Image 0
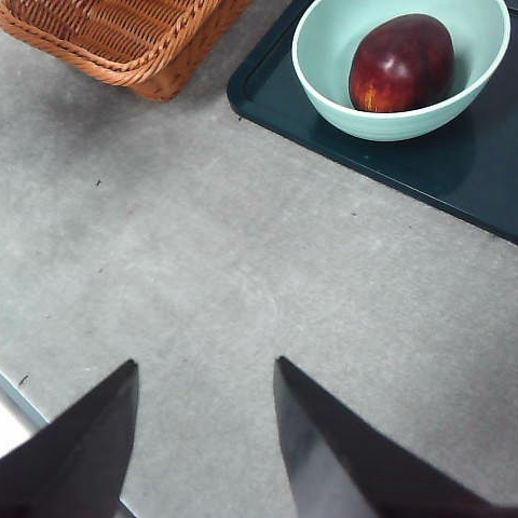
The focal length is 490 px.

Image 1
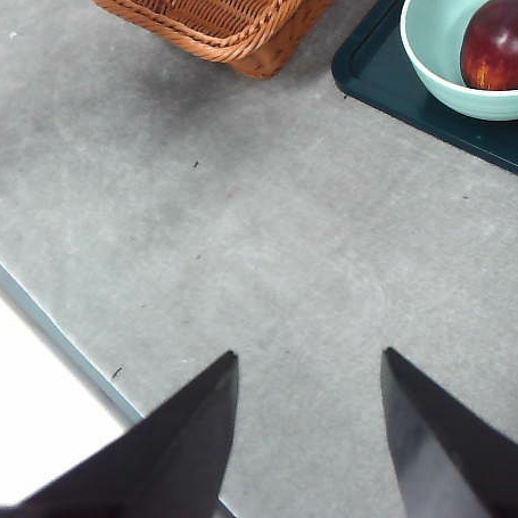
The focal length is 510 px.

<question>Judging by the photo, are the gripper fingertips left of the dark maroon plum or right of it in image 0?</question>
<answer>Left</answer>
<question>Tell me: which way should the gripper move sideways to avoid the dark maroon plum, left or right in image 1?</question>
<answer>Left</answer>
